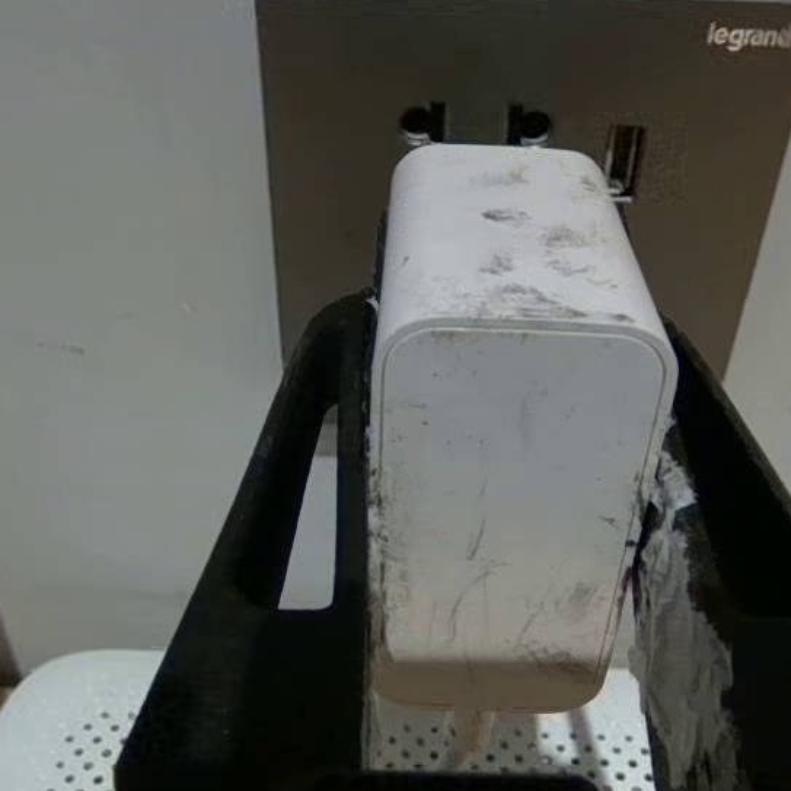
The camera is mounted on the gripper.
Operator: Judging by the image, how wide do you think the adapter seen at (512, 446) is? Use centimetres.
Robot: 3.0 centimetres.
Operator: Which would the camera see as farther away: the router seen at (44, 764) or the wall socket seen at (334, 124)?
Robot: The router.
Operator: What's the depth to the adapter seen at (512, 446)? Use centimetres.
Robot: 9.7 centimetres.
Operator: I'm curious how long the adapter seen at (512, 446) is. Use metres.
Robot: 0.070 metres.
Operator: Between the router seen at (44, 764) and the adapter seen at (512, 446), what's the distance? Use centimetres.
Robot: 15.6 centimetres.
